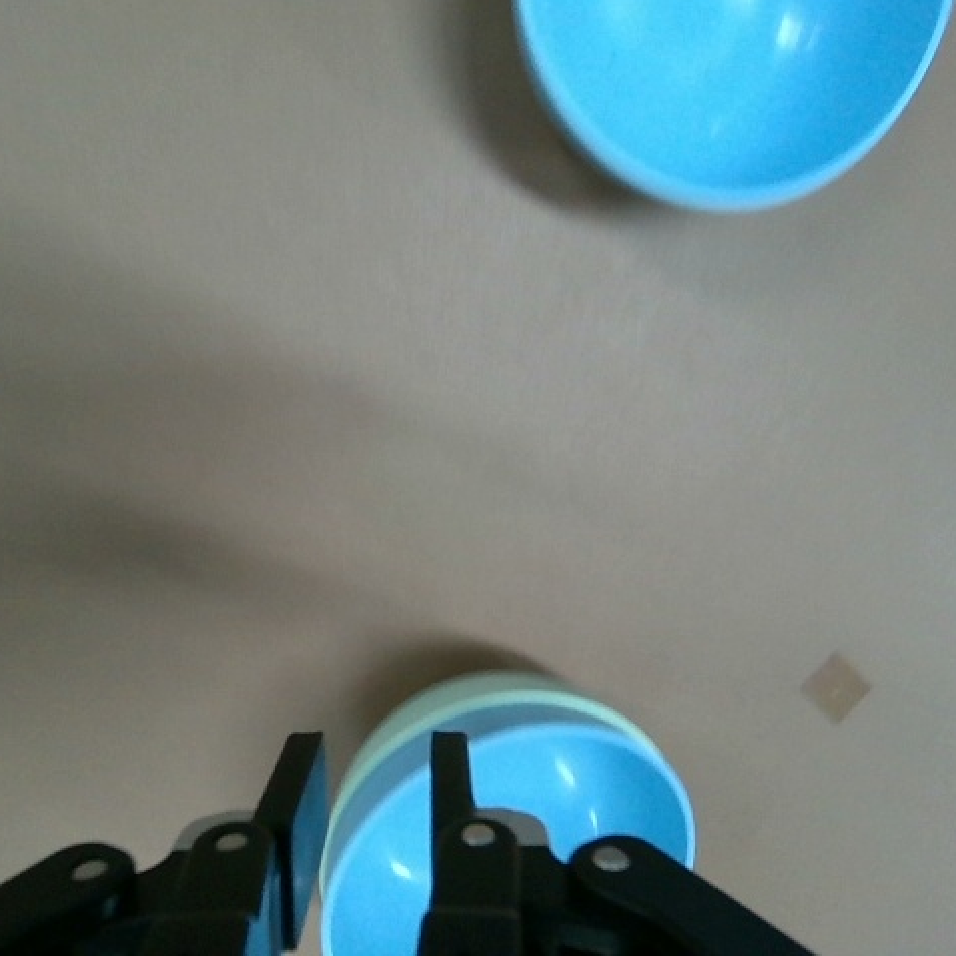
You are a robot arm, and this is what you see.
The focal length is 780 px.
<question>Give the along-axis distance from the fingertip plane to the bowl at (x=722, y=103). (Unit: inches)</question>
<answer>4.5 inches forward.</answer>
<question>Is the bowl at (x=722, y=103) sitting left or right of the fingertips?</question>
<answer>That's right.</answer>
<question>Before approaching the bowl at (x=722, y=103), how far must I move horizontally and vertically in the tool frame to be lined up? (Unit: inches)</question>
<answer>It's 4.3 inches right and 7.2 inches up.</answer>
